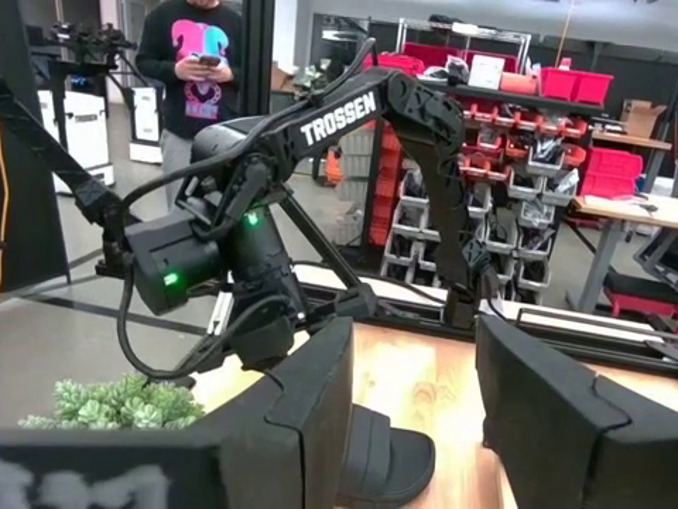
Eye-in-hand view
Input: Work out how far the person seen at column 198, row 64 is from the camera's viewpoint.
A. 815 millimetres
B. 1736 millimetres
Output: B.
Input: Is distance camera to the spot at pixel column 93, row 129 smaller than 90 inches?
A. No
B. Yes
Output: A.
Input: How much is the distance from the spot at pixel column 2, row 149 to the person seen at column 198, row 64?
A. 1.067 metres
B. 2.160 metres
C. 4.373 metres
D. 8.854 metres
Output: A.
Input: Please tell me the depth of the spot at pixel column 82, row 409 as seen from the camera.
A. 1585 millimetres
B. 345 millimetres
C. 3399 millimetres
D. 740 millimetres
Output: B.
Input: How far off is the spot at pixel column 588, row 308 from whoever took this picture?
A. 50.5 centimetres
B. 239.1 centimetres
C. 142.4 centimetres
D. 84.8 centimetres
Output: B.
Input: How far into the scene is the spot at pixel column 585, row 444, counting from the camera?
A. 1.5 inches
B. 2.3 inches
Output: B.
